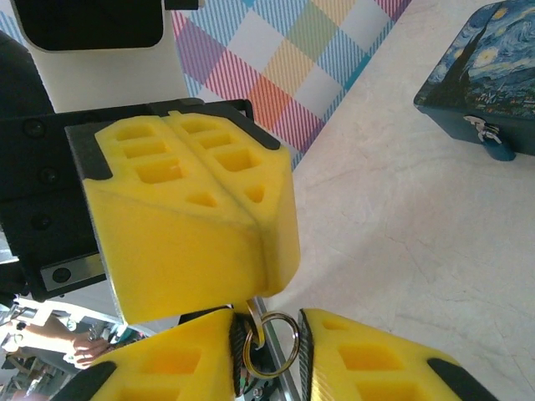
### Is the end effector positioned to the left of the small padlock @ (x=491, y=140)? Write 1 for yes and 0 for no.
1

### Quick one: in the image, is the painted tin @ (x=493, y=75) down or up from the small padlock @ (x=491, y=140)?
Up.

### What lateral direction should the gripper take to approach the painted tin @ (x=493, y=75)?
Right.

### Is a 100 mm forward movement of the gripper going to overshoot the painted tin @ (x=493, y=75) with the fingertips? Write 1 for yes and 0 for no.
0

